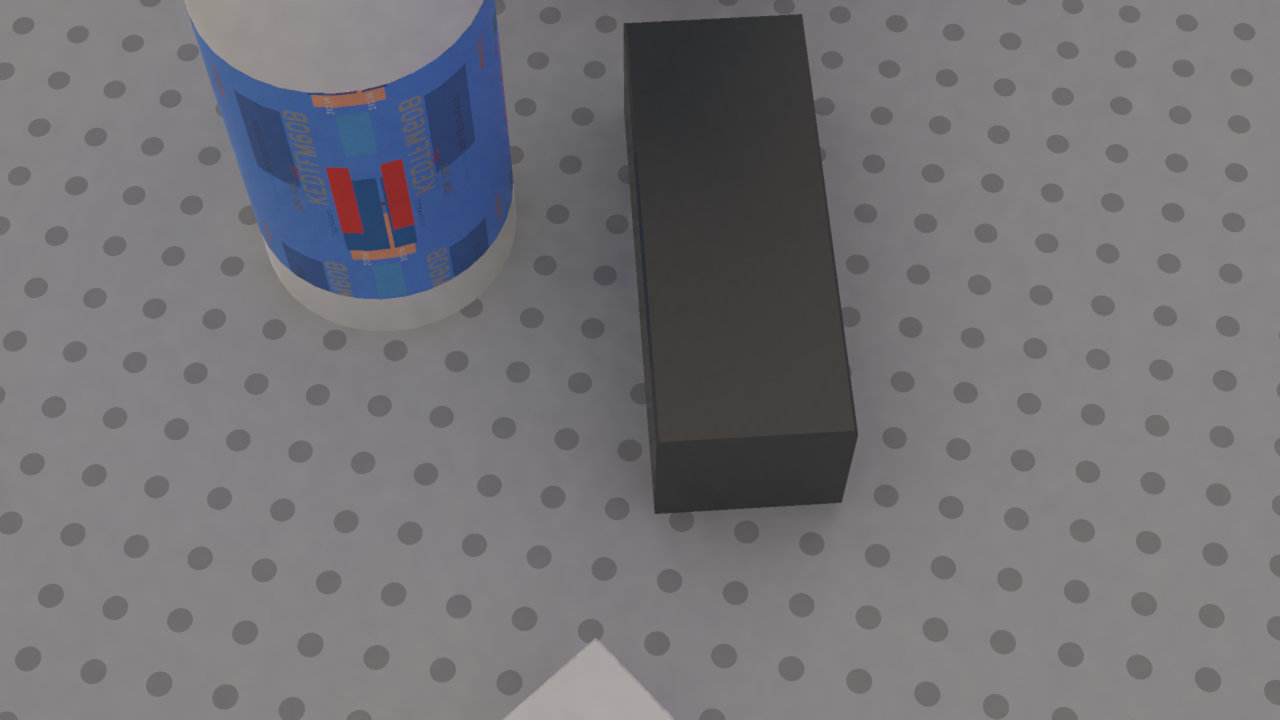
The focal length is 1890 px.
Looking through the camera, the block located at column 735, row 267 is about 39.8 centimetres away.
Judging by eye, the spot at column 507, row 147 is 41.4 centimetres from the camera.
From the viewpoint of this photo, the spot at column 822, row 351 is 38.9 centimetres away.
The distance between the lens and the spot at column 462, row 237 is 40.9 centimetres.
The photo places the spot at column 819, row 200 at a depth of 40.6 centimetres.
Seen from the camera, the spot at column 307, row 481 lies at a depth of 41.4 centimetres.
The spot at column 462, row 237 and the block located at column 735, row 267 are 6.0 centimetres apart.
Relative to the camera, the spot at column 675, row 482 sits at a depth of 39.5 centimetres.
